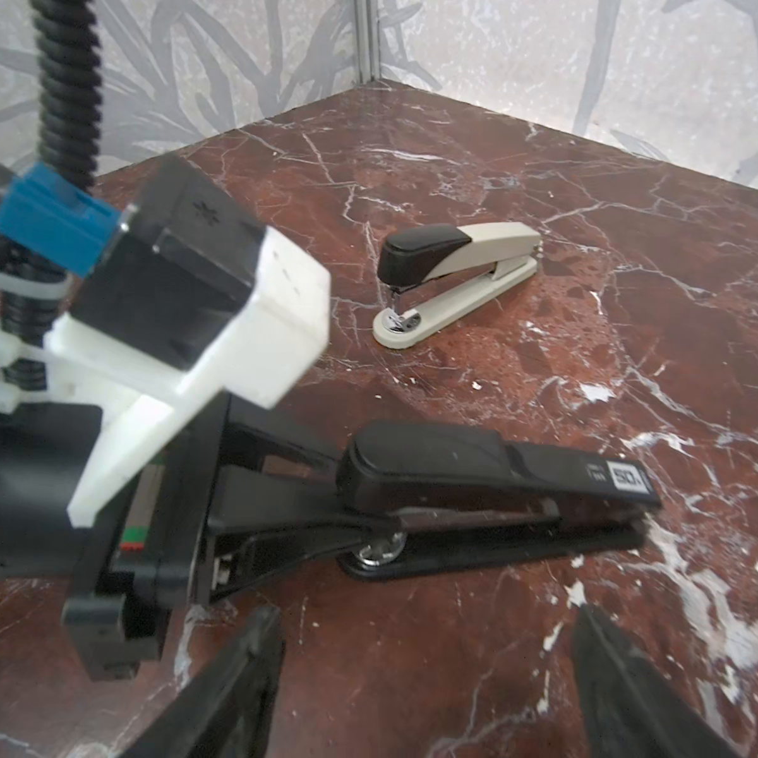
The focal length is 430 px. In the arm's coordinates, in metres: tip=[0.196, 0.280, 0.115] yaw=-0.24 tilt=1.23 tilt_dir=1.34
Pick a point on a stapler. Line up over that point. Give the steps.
Stapler: at (431, 251)
Where the gripper would land: (427, 712)
Offset right in the image ≈ 0.008 m
Offset up in the image ≈ 0.214 m
Image right, in the arm's axes = (cos(yaw), sin(yaw)) = (cos(-0.24), sin(-0.24)) = (0.971, -0.238)
Image up, in the arm's axes = (-sin(yaw), cos(yaw)) = (0.238, 0.971)
Move = offset right × image right + offset up × image up = 0.008 × (0.971, -0.238) + 0.214 × (0.238, 0.971) = (0.059, 0.206) m
Target = tip + move = (0.196, 0.280) + (0.059, 0.206) = (0.255, 0.486) m
Distance to move = √(0.059² + 0.206²) = 0.214 m
Lined up before moving (within 0.02 m)? 0.214 ≥ 0.02, so no
